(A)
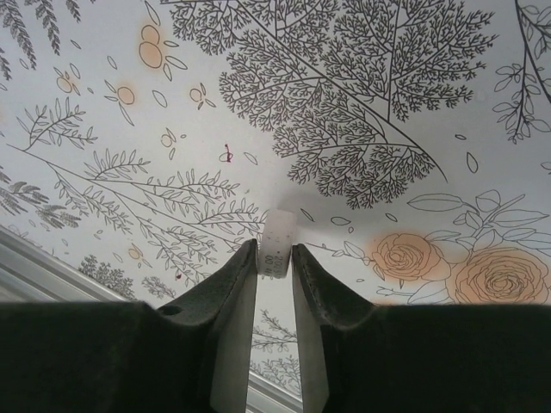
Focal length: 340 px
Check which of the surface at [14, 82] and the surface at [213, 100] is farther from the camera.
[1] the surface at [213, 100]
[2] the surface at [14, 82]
[2] the surface at [14, 82]

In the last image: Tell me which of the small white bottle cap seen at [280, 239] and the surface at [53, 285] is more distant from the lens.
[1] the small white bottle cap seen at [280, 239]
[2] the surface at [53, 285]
[2] the surface at [53, 285]

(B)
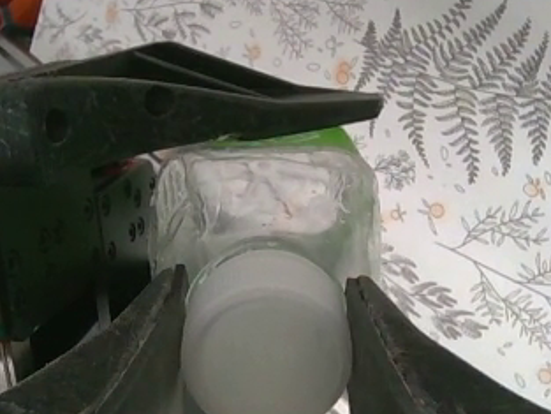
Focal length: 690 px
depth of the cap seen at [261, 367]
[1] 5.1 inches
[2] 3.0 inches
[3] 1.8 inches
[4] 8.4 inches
[1] 5.1 inches

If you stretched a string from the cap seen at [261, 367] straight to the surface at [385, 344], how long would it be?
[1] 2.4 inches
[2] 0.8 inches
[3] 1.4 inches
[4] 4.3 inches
[3] 1.4 inches

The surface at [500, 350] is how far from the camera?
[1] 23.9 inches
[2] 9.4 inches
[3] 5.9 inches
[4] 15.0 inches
[4] 15.0 inches

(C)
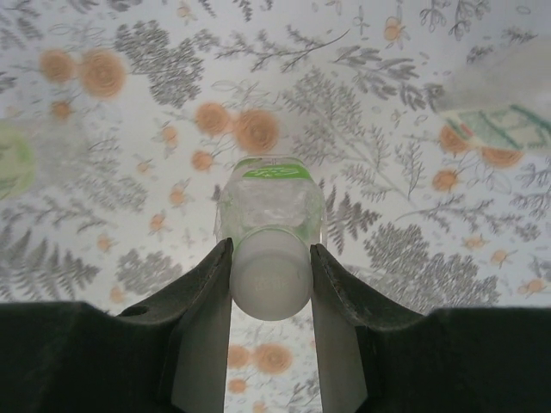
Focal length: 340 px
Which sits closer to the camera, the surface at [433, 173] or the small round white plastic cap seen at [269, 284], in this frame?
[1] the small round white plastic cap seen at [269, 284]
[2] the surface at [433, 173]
[1] the small round white plastic cap seen at [269, 284]

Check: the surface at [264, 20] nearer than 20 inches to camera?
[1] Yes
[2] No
[1] Yes

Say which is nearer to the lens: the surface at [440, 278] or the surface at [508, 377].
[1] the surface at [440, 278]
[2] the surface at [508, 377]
[2] the surface at [508, 377]

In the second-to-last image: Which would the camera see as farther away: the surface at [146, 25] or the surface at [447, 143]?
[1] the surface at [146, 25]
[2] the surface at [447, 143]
[1] the surface at [146, 25]

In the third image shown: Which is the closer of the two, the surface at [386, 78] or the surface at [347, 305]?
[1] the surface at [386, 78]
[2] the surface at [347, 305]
[2] the surface at [347, 305]

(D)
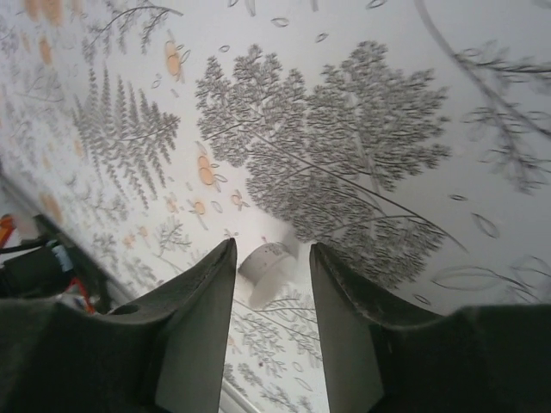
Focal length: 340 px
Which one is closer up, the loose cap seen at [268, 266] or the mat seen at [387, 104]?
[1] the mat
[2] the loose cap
[1] the mat

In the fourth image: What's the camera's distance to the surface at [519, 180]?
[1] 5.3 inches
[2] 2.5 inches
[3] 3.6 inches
[3] 3.6 inches

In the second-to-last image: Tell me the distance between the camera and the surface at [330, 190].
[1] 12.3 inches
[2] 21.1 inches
[1] 12.3 inches

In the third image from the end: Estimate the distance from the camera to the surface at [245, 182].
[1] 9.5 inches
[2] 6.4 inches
[2] 6.4 inches

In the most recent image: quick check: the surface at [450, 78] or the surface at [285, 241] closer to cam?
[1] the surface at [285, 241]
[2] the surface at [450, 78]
[2] the surface at [450, 78]

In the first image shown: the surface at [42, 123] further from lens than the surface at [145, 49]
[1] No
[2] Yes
[2] Yes

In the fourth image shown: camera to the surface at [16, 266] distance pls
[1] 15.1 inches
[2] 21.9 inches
[1] 15.1 inches

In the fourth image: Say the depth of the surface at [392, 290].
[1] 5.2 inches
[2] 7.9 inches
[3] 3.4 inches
[1] 5.2 inches

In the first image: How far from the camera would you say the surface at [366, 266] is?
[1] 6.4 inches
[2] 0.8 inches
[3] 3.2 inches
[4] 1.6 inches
[1] 6.4 inches

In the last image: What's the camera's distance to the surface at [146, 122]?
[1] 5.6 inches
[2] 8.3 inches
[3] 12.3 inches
[2] 8.3 inches

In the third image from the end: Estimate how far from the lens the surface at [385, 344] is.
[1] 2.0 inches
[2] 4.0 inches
[2] 4.0 inches

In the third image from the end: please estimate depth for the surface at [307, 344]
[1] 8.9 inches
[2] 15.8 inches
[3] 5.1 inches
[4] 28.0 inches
[3] 5.1 inches

